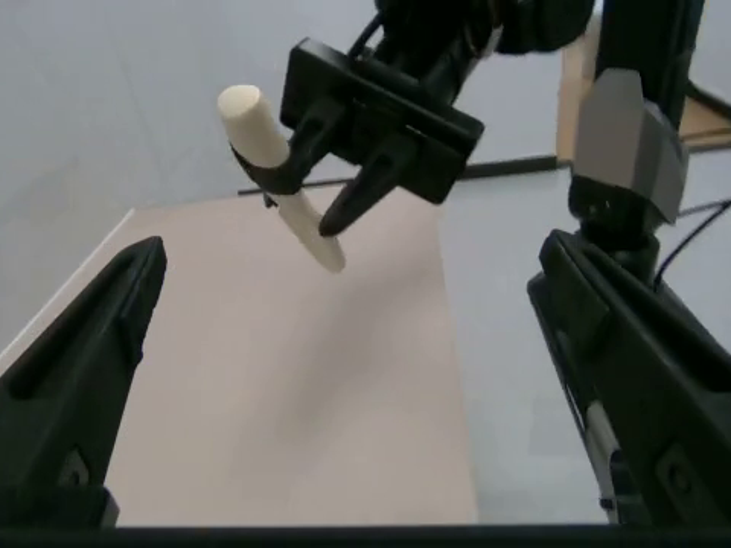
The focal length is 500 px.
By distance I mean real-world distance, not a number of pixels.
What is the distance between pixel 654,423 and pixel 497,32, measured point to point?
12.4 in
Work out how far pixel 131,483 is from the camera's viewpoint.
17.2 in
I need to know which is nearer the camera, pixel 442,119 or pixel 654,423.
pixel 654,423
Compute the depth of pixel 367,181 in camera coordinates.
10.7 in
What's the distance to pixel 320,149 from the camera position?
11.0 in
